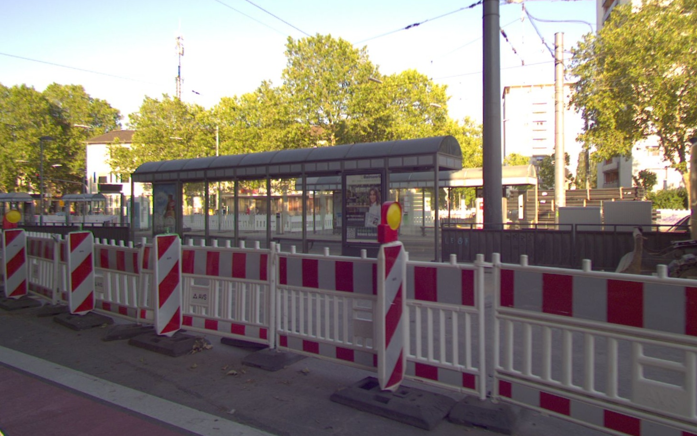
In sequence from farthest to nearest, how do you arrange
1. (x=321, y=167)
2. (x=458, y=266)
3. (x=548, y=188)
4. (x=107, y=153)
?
(x=107, y=153), (x=548, y=188), (x=321, y=167), (x=458, y=266)

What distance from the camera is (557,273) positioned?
9.07m

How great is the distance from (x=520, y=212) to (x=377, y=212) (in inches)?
670

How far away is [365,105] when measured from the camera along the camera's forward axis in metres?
44.9

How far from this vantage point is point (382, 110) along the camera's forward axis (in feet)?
141

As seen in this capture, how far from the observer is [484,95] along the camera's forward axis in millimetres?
10376

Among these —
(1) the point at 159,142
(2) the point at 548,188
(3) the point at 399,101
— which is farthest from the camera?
(1) the point at 159,142

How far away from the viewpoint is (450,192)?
21.8m

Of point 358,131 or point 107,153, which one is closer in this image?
point 358,131

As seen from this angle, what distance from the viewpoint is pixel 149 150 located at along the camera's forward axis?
61111 mm

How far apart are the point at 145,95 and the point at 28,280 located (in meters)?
64.3

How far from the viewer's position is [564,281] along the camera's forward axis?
8244 millimetres

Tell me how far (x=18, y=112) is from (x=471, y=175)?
8292cm

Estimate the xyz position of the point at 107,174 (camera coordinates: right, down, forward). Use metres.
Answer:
(-38.24, -6.73, 78.27)

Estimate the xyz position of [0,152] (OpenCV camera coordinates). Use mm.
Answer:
(-51231, -9430, 73443)

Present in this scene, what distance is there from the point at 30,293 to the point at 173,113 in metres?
58.7

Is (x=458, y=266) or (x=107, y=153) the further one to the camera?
(x=107, y=153)

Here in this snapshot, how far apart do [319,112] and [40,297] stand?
38.1m

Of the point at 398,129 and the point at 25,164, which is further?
the point at 25,164

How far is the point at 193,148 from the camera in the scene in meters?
61.0

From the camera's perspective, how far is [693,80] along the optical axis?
28.0m

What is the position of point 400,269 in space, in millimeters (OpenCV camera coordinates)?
(1140, 1081, 10344)

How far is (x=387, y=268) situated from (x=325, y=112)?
3624 cm
